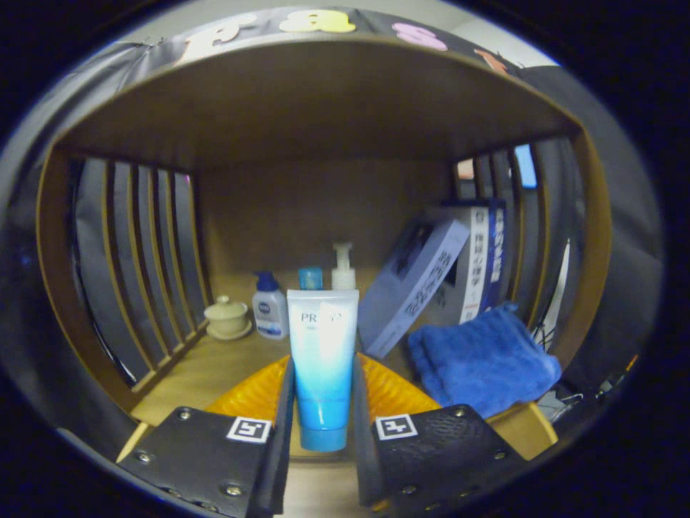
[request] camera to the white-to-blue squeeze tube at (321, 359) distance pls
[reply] 12.1 cm.
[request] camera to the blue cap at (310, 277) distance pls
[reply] 36.4 cm.
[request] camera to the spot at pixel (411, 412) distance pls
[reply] 7.2 cm.
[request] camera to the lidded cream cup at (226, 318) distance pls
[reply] 35.2 cm.
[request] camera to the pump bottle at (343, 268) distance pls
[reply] 39.8 cm.
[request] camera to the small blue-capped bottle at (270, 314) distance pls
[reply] 36.4 cm.
